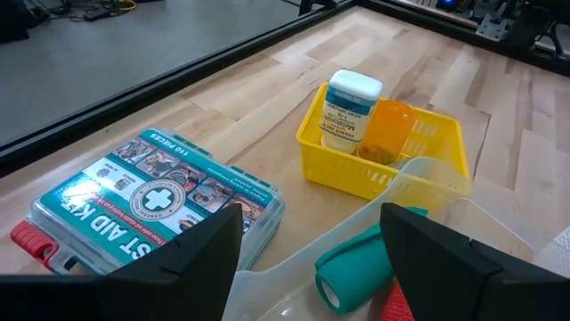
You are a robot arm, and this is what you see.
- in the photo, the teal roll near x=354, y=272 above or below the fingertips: below
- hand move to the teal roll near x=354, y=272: right 36 millimeters, down 83 millimeters and forward 64 millimeters
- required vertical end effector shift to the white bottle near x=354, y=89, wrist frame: up 29 millimeters
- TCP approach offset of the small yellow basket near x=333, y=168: 148 millimeters
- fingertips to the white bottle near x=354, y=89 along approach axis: 174 millimeters
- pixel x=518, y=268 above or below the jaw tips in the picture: below
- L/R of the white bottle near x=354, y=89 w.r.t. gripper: right
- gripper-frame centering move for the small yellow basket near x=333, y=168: right 31 millimeters and down 39 millimeters
